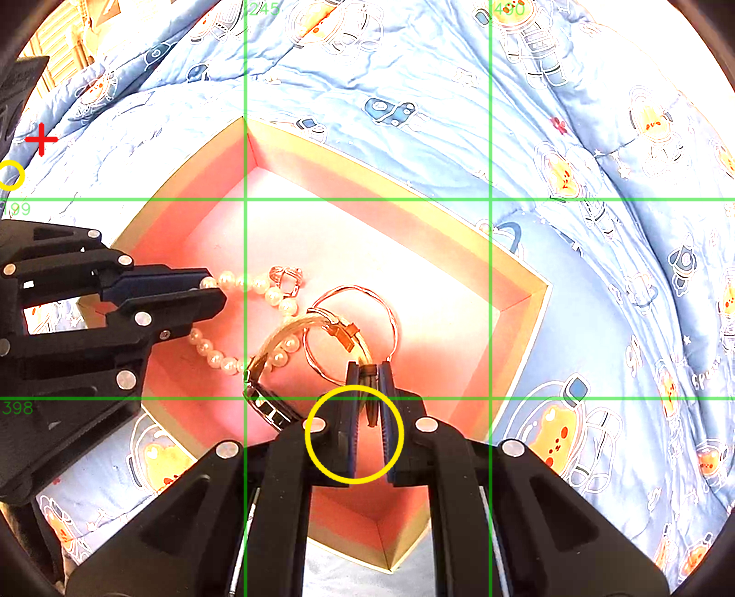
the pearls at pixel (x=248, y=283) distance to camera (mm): 146
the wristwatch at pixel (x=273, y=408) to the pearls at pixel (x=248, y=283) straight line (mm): 72
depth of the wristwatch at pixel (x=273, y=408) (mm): 107
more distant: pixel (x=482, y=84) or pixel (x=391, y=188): pixel (x=482, y=84)
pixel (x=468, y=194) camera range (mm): 181
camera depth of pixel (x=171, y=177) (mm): 116
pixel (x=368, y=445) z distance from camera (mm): 131
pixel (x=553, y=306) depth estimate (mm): 148
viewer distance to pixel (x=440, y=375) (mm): 145
